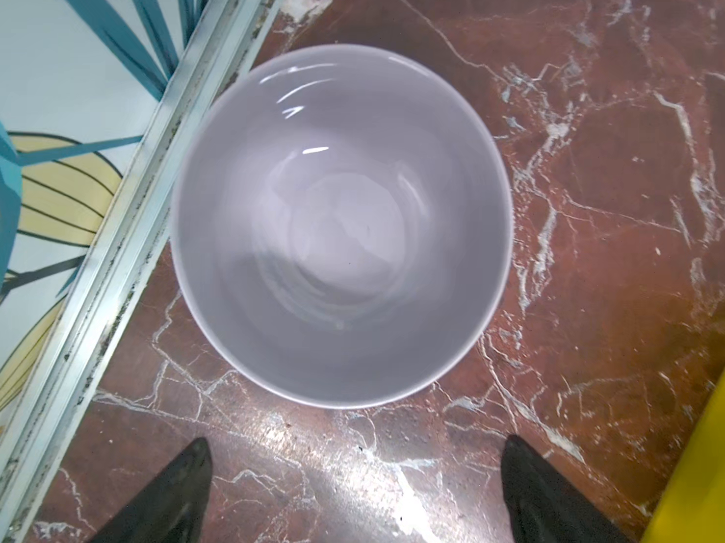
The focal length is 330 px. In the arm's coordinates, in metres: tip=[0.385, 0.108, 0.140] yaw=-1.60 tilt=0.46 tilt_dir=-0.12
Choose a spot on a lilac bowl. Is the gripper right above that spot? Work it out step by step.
Lilac bowl: pixel (340, 226)
Spot straight below the gripper: (346, 369)
Gap right in the image: about -0.002 m
Gap up in the image: about 0.072 m
Image right, in the arm's axes = (cos(yaw), sin(yaw)) = (cos(-1.60), sin(-1.60)) = (-0.029, -1.000)
Image up, in the arm's axes = (-sin(yaw), cos(yaw)) = (1.000, -0.029)
Move = gap right * image right + gap up * image up = -0.002 * (-0.029, -1.000) + 0.072 * (1.000, -0.029) = (0.072, 0.000) m
Goal = tip + move = (0.385, 0.108) + (0.072, 0.000) = (0.457, 0.108) m
Length of the move = sqrt(0.072^2 + 0.000^2) = 0.072 m
Lined up (within 0.02 m)? 0.072 >= 0.02, so no
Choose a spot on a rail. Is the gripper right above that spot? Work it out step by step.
Rail: pixel (115, 276)
Spot straight below the gripper: (346, 369)
Gap right in the image: about -0.162 m
Gap up in the image: about 0.041 m
Image right, in the arm's axes = (cos(yaw), sin(yaw)) = (cos(-1.60), sin(-1.60)) = (-0.029, -1.000)
Image up, in the arm's axes = (-sin(yaw), cos(yaw)) = (1.000, -0.029)
Move = gap right * image right + gap up * image up = -0.162 * (-0.029, -1.000) + 0.041 * (1.000, -0.029) = (0.046, 0.161) m
Goal = tip + move = (0.385, 0.108) + (0.046, 0.161) = (0.431, 0.269) m
Length of the move = sqrt(0.046^2 + 0.161^2) = 0.167 m
Lined up (within 0.02 m)? 0.167 >= 0.02, so no
